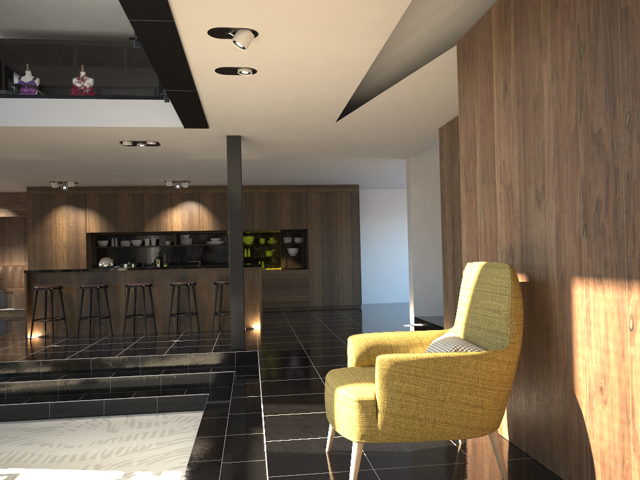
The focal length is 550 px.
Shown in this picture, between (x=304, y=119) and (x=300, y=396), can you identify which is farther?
(x=304, y=119)

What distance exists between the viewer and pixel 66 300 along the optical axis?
28.2 ft

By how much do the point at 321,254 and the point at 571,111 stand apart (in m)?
9.48

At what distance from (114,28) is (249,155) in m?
23.3

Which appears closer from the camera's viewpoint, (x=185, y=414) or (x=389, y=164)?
(x=185, y=414)

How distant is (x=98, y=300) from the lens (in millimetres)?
8252

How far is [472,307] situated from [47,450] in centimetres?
411

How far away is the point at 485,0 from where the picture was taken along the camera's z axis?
4101 mm

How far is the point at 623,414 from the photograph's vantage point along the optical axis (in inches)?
91.1

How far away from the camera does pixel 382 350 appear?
327 centimetres

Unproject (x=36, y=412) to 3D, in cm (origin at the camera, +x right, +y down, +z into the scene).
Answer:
(-305, 178, 597)

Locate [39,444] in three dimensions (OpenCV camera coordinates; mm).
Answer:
(-2629, 1838, 5186)

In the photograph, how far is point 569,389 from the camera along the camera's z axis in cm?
270

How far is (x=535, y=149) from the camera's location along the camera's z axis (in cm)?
298

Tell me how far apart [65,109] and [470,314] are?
532 cm

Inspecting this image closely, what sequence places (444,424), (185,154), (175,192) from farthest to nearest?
(175,192), (185,154), (444,424)

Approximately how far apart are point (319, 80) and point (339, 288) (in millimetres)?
7577

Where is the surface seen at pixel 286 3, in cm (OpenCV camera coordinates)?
(-20, -149, 337)

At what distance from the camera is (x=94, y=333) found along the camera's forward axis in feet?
28.4

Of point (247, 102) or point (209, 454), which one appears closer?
point (209, 454)

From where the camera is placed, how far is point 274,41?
3.96 meters

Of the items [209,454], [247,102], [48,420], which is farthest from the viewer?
[48,420]

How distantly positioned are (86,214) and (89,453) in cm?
752
